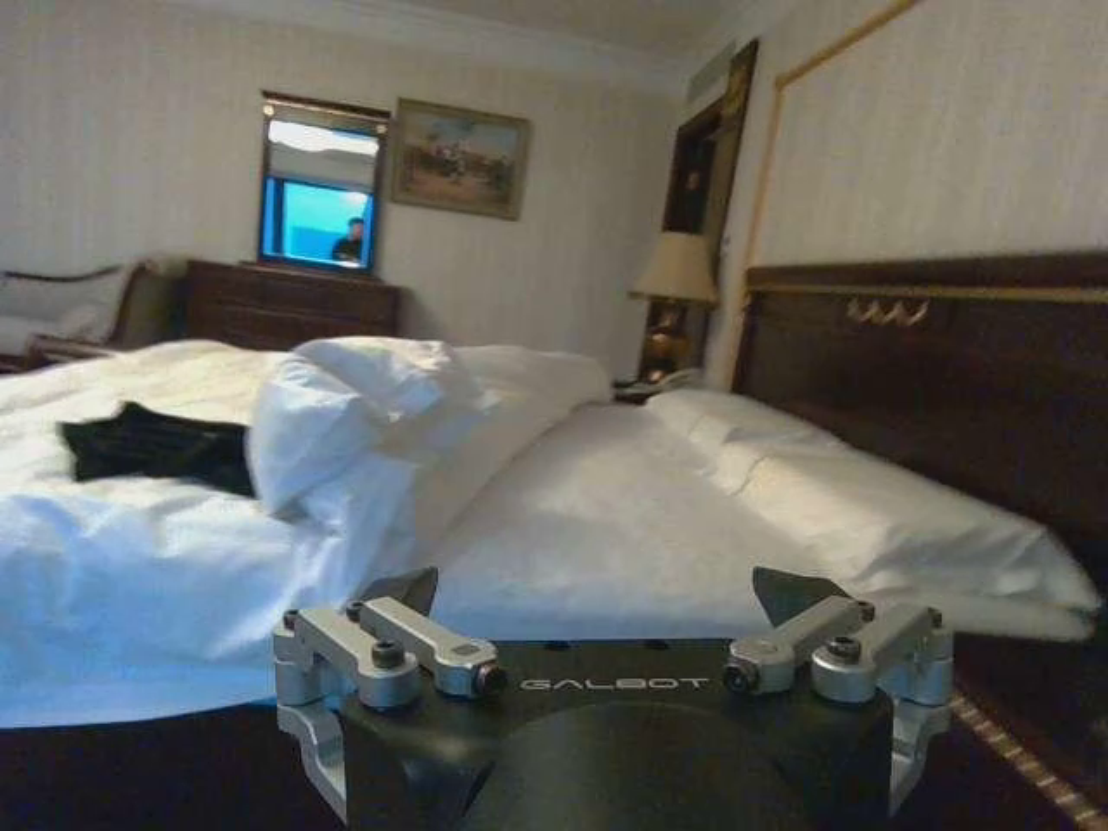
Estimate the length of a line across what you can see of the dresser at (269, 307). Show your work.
Actual span ≈ 112.5 cm
Edge pixels: (187, 300), (399, 319)
Span in the image = √((399 - 187)² + (319 - 300)²) = 213 px
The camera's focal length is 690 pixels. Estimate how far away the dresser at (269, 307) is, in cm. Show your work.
Depth = focal length · actual span / span in the image = 690 · 112.5 / 213 = 364.4 cm
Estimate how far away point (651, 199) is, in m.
4.35
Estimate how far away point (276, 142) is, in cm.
396.0
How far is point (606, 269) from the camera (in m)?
4.40
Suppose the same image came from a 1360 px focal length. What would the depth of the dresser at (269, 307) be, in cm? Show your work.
Depth = focal length · actual span / span in the image = 1360 · 112.5 / 213 = 718.3 cm
